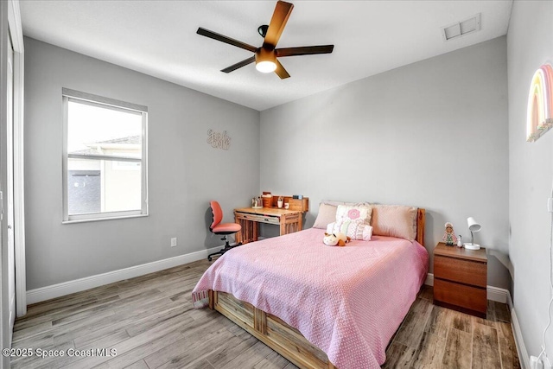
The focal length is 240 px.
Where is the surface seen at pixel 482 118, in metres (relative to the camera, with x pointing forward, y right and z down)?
(2.53, 2.19, -0.70)

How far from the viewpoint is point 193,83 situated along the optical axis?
3555 mm

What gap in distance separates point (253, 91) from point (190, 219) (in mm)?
2288

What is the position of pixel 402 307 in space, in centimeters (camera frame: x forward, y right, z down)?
(196, 103, 101)

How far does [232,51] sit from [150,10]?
86 centimetres

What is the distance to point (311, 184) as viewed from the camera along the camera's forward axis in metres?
4.06

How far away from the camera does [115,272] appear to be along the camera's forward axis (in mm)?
2975

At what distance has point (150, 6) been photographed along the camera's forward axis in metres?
2.02

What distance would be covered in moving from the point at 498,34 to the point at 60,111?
4.64 meters

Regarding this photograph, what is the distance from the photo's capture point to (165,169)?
346 cm

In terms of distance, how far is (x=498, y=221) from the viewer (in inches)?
96.5

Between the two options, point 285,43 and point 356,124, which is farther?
point 356,124

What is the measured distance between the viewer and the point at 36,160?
2.47m

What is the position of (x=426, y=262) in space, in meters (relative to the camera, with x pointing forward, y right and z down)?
(2.78, 1.75, 0.91)

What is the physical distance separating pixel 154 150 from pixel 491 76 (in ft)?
13.4

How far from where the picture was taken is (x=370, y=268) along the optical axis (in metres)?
1.82

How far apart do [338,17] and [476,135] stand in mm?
1919

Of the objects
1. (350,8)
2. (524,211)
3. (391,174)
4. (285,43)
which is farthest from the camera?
(391,174)

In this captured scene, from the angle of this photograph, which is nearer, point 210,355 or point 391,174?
point 210,355

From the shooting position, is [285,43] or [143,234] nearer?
[285,43]

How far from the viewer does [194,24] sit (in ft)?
7.39

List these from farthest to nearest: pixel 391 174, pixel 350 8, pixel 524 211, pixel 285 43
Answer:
pixel 391 174
pixel 285 43
pixel 350 8
pixel 524 211

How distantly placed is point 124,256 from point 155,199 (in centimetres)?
82
